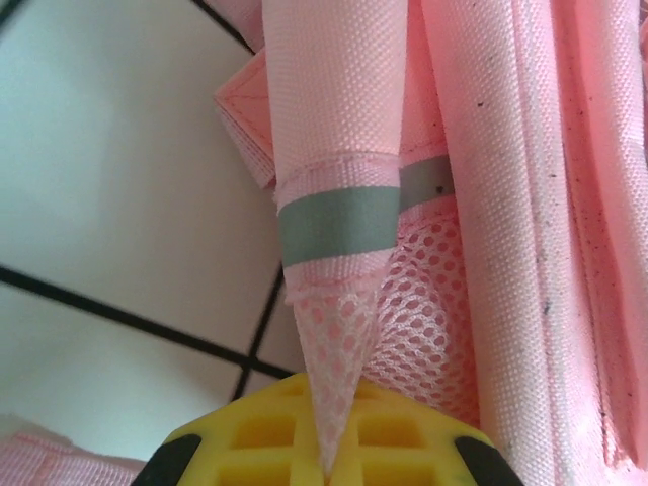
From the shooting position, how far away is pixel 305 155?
0.067 metres

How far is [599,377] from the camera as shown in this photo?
0.293ft

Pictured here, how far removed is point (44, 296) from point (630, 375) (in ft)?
0.448

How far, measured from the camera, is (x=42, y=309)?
3.79 inches

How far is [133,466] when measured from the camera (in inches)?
4.19

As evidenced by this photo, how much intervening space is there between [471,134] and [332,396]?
5.5cm

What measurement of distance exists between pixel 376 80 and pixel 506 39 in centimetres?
2.8

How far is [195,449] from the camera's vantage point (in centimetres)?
6.1

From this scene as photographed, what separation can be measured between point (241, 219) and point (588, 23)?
0.341ft

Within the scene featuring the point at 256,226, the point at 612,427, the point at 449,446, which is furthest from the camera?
the point at 256,226

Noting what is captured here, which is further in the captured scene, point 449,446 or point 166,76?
point 166,76

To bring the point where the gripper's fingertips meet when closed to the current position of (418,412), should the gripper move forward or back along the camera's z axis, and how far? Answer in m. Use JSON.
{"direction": "back", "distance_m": 0.023}

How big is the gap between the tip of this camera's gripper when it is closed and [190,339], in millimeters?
48

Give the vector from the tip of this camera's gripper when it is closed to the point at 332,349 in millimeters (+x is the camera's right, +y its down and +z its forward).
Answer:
(0, -17, -29)

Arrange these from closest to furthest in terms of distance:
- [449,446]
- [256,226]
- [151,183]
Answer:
[449,446], [151,183], [256,226]

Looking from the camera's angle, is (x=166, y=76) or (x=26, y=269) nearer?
(x=26, y=269)

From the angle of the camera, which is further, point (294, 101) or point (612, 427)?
point (612, 427)

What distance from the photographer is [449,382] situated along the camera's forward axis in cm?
8.4

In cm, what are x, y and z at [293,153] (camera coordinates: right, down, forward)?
(-0.5, -1.6, 6.9)

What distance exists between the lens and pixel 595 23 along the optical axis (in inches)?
3.26

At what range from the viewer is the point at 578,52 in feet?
0.278

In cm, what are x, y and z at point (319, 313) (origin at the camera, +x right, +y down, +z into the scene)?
(0.0, 1.1, 6.6)

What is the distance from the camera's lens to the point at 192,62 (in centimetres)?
12.7

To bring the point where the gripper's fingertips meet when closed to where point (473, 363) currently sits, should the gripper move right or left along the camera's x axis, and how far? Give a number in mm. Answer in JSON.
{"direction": "right", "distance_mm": 30}

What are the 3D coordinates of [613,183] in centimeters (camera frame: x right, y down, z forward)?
(6.1, -1.3, 8.4)

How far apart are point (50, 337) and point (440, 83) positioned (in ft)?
0.350

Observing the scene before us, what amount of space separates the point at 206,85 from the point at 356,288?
0.316 feet
